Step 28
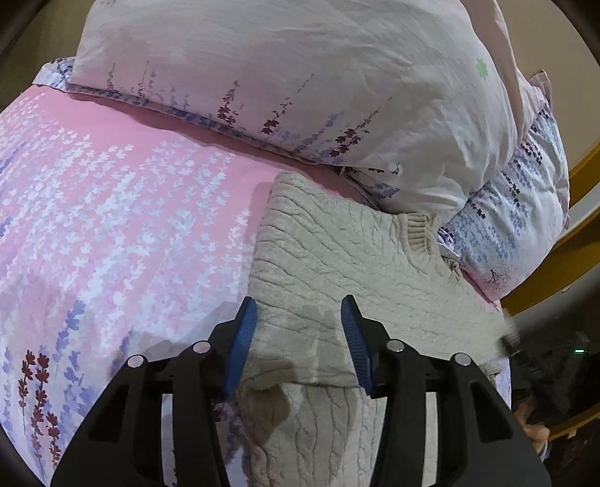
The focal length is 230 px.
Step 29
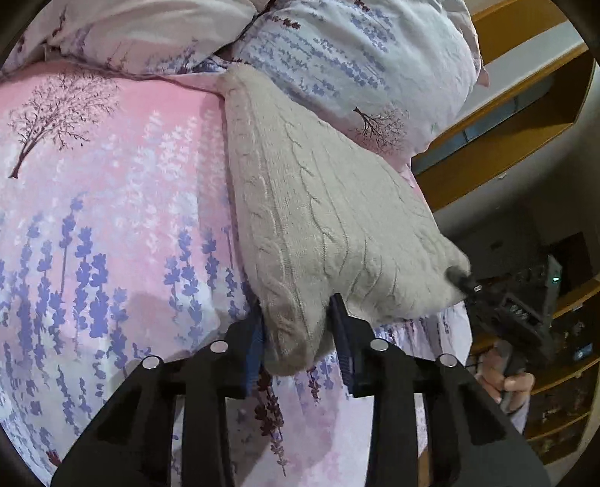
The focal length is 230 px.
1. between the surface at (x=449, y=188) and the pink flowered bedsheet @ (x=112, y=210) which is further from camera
the surface at (x=449, y=188)
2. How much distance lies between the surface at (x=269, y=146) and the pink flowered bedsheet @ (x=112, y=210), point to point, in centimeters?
9.7 centimetres
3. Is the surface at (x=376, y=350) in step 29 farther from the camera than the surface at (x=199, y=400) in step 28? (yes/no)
yes
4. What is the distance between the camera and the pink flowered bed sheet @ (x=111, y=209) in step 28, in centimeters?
10.7 centimetres
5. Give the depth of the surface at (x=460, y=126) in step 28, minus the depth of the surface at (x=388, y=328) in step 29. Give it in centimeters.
-5.6 centimetres
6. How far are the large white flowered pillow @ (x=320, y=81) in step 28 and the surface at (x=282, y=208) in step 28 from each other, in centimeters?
9.5 centimetres
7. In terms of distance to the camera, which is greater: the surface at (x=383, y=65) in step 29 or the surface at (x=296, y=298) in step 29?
the surface at (x=383, y=65) in step 29
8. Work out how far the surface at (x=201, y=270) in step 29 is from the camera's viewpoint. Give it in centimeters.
11.3 centimetres
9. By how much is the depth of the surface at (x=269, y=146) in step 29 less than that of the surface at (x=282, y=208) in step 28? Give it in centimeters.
2.2 centimetres
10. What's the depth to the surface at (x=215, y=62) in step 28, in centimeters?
11.4 centimetres
